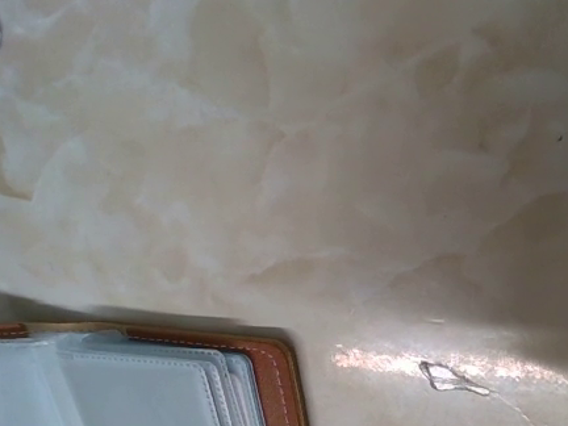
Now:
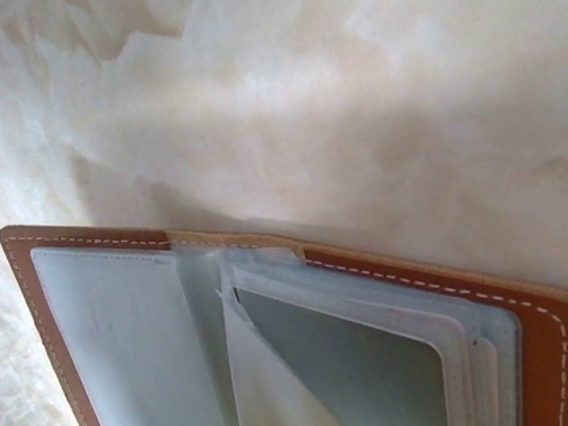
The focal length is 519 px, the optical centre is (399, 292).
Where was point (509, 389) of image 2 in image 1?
[252, 408]
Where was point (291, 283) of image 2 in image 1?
[115, 358]
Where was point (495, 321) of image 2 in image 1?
[237, 363]
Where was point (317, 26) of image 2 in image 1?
[120, 201]
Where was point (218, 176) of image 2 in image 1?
[63, 289]
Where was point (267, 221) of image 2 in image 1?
[100, 317]
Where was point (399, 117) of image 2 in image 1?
[172, 253]
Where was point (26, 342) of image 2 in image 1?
out of view
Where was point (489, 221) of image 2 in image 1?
[229, 309]
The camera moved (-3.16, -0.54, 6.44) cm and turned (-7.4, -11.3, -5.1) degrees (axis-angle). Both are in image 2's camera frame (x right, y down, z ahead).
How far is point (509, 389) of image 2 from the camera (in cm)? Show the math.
Same point in image 1: (252, 408)
Lens distortion: small
With the camera's turn undone = (252, 408) rotated by (7.4, 11.3, 5.1) degrees = (353, 328)
Shift in x = 353 - 509 = -156 px
Pixels from centre = 353 - 399 = -46 px
Depth = (focal length × move right - pixels from centre × move ahead) / shift = (519 × (-3.16) - (-46) × 6.44) / (-156) = (-1640.04 - (-296.24)) / (-156) = -1343.8 / (-156) = 8.6 cm
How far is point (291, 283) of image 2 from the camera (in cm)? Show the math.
Same point in image 1: (115, 358)
Lens distortion: small
With the camera's turn undone = (115, 358) rotated by (7.4, 11.3, 5.1) degrees = (236, 269)
Shift in x = 236 - 291 = -55 px
Pixels from centre = 236 - 399 = -163 px
Depth = (focal length × move right - pixels from centre × move ahead) / shift = (519 × (-3.16) - (-163) × 6.44) / (-55) = (-1640.04 - (-1049.72)) / (-55) = -590.32 / (-55) = 10.7 cm
